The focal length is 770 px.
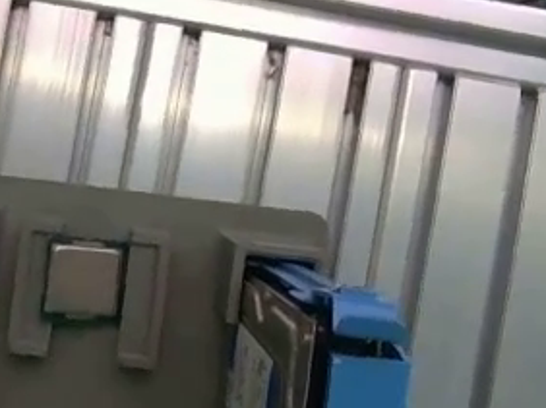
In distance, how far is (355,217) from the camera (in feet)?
1.197

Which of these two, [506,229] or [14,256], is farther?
[506,229]

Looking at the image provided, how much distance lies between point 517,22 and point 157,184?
0.183 meters

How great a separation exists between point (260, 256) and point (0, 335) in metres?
0.120

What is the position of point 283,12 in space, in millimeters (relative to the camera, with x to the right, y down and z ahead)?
(4, -89, 357)

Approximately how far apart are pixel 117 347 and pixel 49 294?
39 mm

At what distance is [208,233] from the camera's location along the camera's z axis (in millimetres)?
344

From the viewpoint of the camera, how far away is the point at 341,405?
199 millimetres

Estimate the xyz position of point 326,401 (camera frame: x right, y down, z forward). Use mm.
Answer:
(13, 49, 200)

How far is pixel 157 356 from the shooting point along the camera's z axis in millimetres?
332

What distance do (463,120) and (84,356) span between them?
0.204 m

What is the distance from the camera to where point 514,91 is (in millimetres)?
377

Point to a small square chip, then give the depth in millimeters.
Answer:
(86, 281), 325 millimeters

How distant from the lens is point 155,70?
0.346 metres

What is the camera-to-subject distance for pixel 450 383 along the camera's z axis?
37.5 cm

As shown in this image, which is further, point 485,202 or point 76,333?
point 485,202

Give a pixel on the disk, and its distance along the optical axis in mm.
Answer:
(281, 349), 229 mm

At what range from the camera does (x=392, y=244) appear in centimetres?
36.8

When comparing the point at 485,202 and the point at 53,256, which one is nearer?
the point at 53,256
